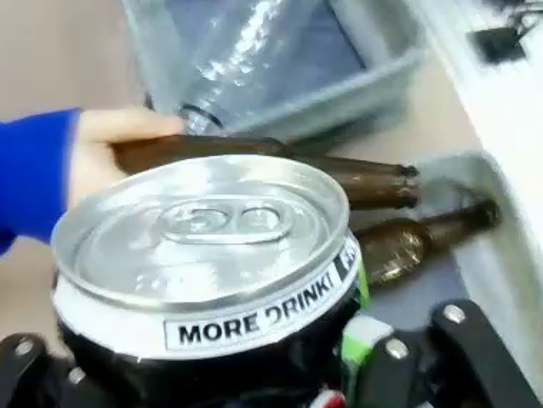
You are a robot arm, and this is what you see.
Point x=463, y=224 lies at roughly 0.404 m from the camera.
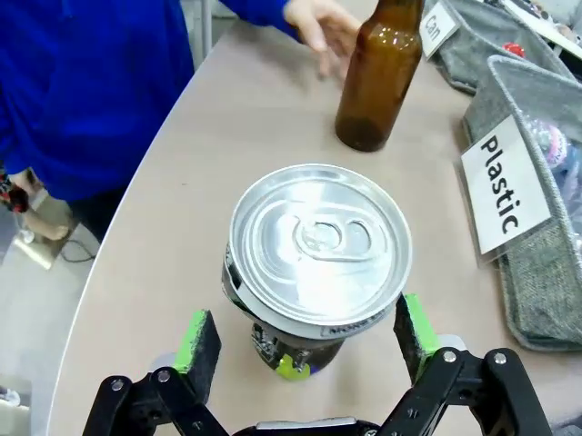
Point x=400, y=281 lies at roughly 0.091 m from the camera.
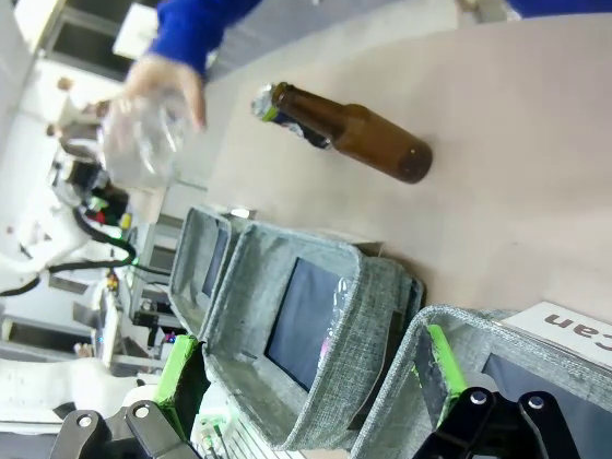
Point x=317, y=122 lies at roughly 0.375 m from the camera.
